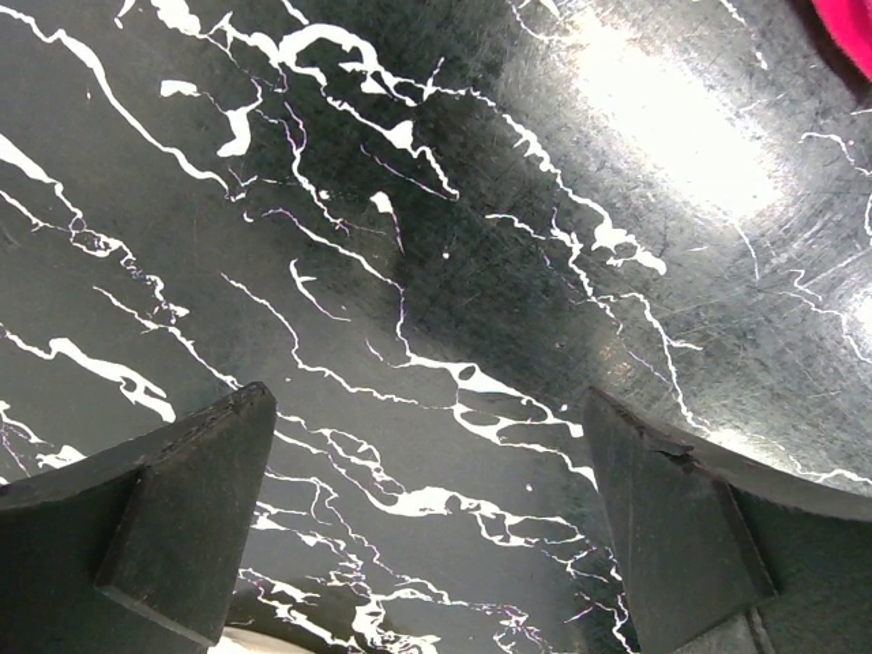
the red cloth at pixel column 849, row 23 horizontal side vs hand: right
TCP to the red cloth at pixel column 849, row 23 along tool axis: 6 centimeters
